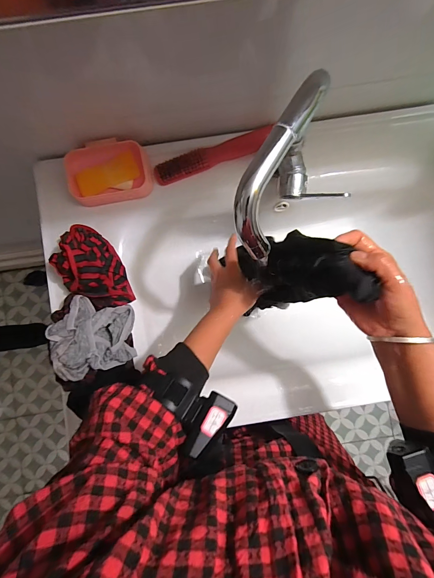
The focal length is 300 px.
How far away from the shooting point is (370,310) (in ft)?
1.031

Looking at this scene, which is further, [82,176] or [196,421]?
[82,176]

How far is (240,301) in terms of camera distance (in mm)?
409

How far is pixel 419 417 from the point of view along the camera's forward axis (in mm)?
301

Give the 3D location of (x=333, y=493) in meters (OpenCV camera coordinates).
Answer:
(0.097, 0.169, 0.247)

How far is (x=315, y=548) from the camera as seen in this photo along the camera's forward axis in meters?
0.188

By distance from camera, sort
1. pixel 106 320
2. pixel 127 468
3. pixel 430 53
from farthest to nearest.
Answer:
pixel 430 53 > pixel 106 320 > pixel 127 468

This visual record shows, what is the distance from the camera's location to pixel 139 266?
0.511 metres

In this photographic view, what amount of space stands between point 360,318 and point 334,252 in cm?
8.4

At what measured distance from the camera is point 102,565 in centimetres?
16.5

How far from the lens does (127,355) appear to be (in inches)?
18.19

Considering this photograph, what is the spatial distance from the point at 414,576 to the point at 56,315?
0.482m

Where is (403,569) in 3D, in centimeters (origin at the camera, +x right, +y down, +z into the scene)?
(11.3, 17.0, 18.1)

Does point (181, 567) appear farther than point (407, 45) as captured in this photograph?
No

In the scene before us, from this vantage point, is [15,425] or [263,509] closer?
[263,509]

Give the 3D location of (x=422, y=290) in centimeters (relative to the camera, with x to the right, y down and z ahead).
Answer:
(37.7, 0.2, 54.7)

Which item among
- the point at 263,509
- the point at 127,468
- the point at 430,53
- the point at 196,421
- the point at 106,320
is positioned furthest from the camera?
the point at 430,53

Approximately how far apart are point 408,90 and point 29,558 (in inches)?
32.94

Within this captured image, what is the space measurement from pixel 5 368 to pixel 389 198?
4.741 ft

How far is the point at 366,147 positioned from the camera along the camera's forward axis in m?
0.514

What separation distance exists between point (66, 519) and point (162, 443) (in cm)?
10.4

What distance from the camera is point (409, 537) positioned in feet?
0.659

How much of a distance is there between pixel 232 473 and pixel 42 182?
1.635 feet
